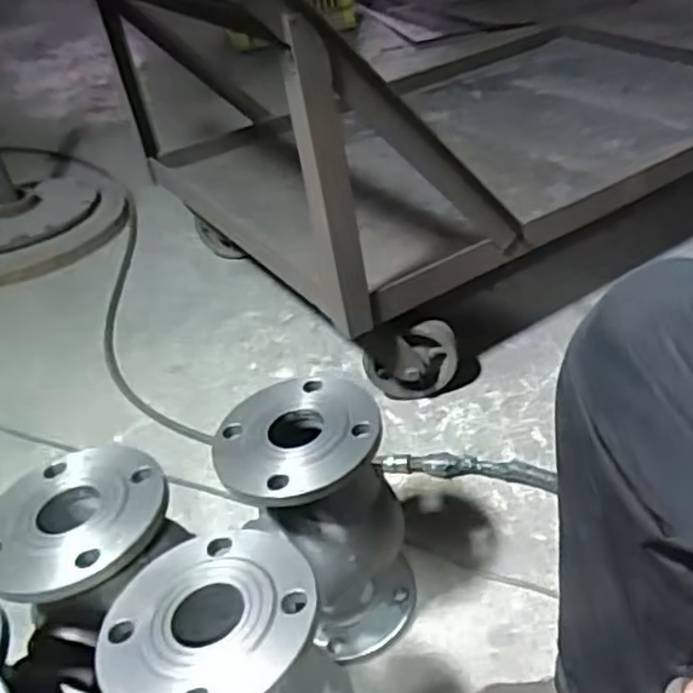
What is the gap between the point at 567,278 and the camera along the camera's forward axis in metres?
1.383

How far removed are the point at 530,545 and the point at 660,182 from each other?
2.286ft

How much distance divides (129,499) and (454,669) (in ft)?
1.236

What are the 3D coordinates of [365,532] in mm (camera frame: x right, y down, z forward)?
(21, 178, 722)

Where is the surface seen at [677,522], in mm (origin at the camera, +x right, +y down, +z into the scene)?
(202, 107, 428)

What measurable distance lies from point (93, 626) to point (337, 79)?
0.562m

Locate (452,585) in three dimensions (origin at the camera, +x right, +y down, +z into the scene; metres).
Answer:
(0.125, 0.274, 0.849)

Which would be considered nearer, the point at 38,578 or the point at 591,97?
the point at 38,578

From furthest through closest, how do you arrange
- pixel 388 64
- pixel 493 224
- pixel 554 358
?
pixel 388 64 > pixel 554 358 > pixel 493 224

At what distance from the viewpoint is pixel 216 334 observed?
4.491 feet

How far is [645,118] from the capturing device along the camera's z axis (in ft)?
4.730

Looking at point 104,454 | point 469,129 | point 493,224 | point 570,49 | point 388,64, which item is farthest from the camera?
point 388,64

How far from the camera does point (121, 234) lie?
1.656 m

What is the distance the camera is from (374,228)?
116.5 centimetres

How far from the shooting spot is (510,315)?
1367 millimetres

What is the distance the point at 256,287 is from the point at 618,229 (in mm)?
716

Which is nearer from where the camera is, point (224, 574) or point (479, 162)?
point (224, 574)

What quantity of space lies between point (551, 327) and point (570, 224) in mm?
186

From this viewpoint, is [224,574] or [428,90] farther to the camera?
[428,90]

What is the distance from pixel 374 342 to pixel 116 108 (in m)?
1.632

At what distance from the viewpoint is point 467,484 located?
959mm

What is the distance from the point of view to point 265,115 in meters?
1.551

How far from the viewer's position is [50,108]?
2.624 m
